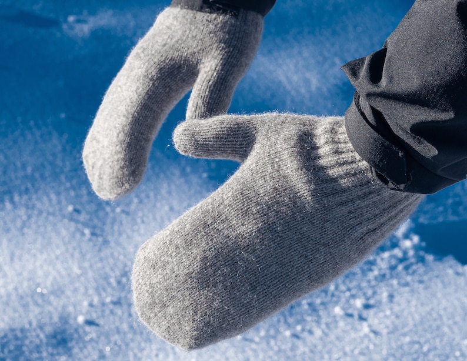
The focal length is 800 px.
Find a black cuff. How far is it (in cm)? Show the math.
Position in the image: (387, 153)
Edges: (346, 112), (432, 193)
Span in pixels = √((432 - 346)² + (193 - 112)²) = 118 px
True span ≈ 9.5 cm
Depth = focal length · true span / span in pixels = 800 · 9.5 / 118 = 64.4 cm
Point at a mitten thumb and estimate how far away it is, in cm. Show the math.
Position in the image: (216, 137)
Edges: (173, 139), (254, 135)
Span in pixels = √((254 - 173)² + (139 - 135)²) = 81 px
True span ≈ 7.0 cm
Depth = focal length · true span / span in pixels = 800 · 7.0 / 81 = 69.1 cm
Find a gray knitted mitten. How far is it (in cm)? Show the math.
Position in the image: (262, 226)
Edges: (144, 320), (356, 153)
Span in pixels = √((356 - 144)² + (320 - 153)²) = 270 px
True span ≈ 23.1 cm
Depth = focal length · true span / span in pixels = 800 · 23.1 / 270 = 68.4 cm
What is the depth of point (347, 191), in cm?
68.3
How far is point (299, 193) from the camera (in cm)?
67.6
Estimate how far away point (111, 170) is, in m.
0.73
